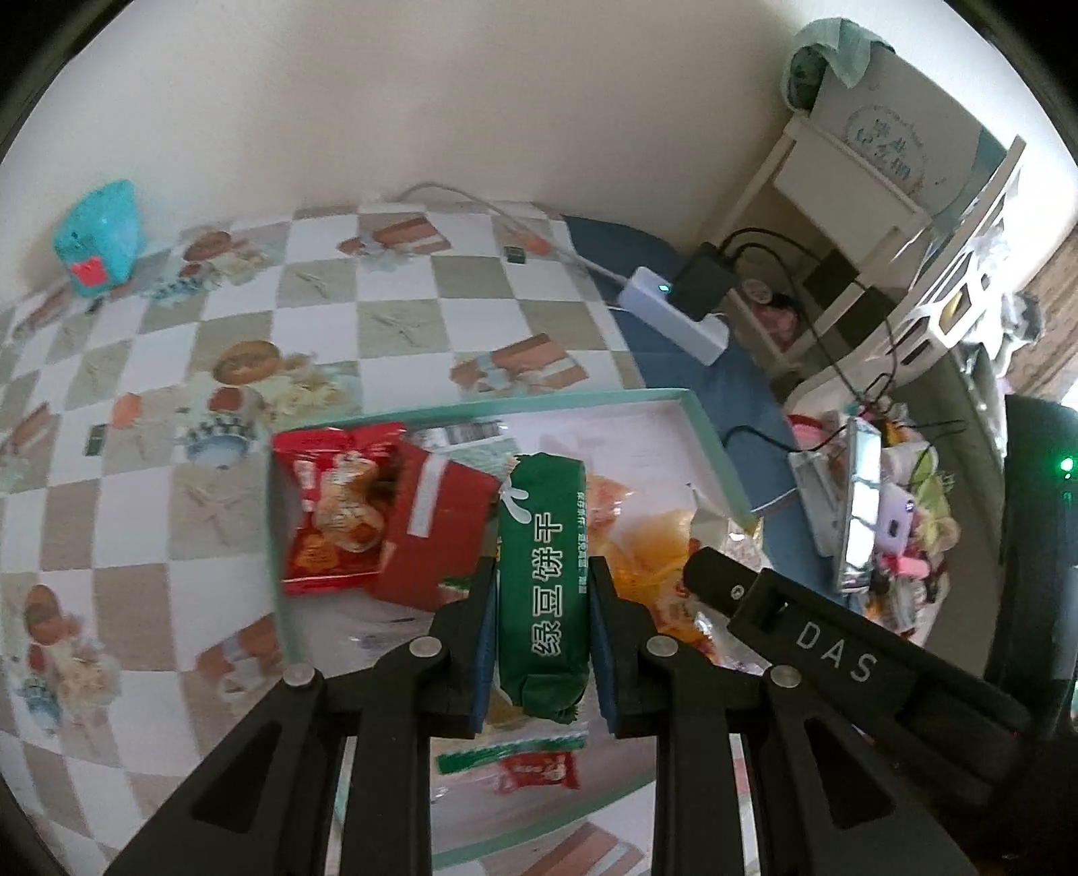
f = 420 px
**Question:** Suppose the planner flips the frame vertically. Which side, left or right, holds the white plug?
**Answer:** Right

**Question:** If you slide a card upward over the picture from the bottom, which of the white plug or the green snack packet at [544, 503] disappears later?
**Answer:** The white plug

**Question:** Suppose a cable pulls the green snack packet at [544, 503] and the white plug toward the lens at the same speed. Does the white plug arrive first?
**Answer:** No

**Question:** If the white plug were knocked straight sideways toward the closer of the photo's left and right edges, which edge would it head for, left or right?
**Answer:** Right

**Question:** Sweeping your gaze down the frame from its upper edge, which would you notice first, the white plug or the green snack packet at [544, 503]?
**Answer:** The white plug

